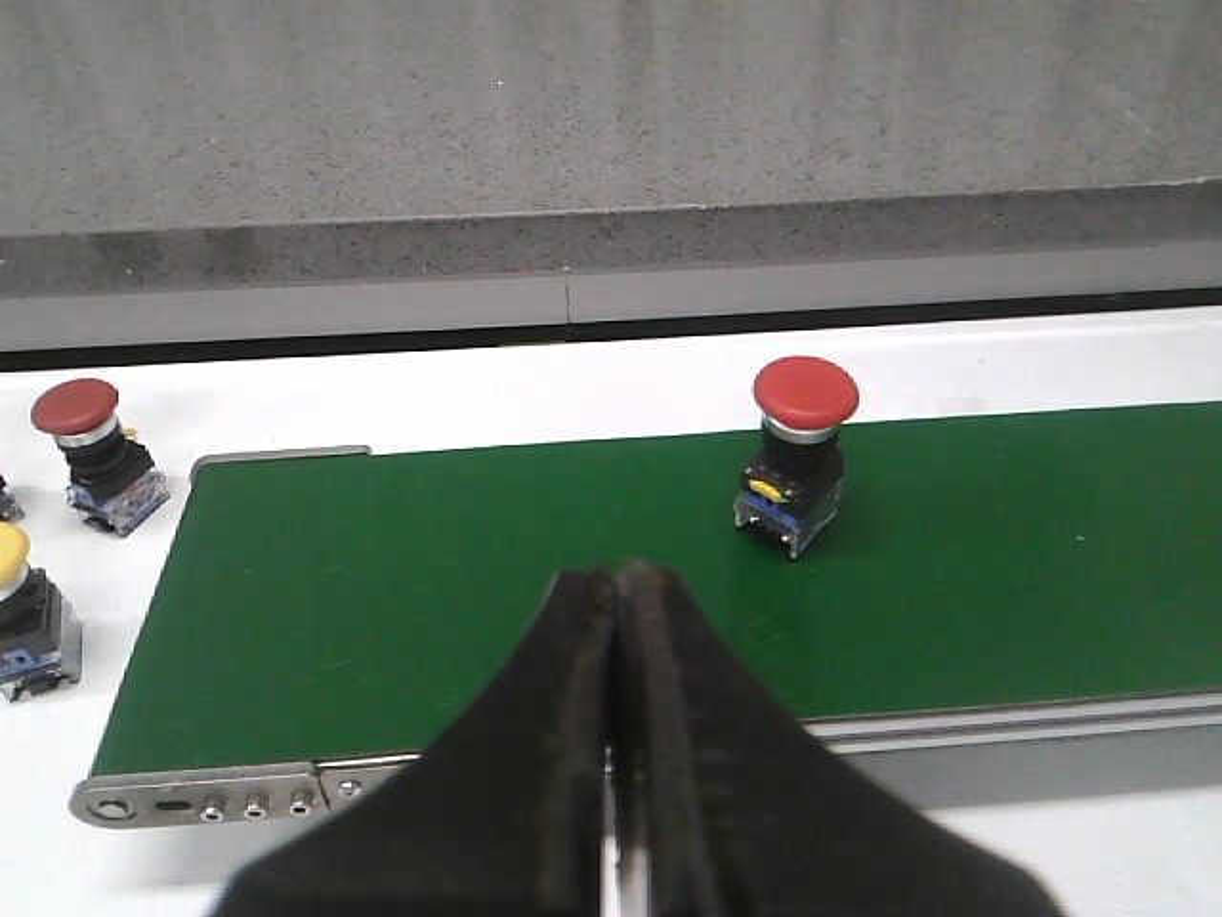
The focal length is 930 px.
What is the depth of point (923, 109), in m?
0.631
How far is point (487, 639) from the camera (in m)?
0.351
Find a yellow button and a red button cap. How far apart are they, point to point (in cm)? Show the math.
Yellow button: pixel (14, 543), depth ≈ 38.0 cm
Red button cap: pixel (804, 392), depth ≈ 34.9 cm
Gap across the image ≈ 31.8 cm
Depth gap = 38.0 − 34.9 = 3.1 cm
Straight-line distance = √(gap across the image² + depth gap²) = √(31.8² + 3.1²) = 32.0 cm
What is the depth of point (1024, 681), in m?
0.330
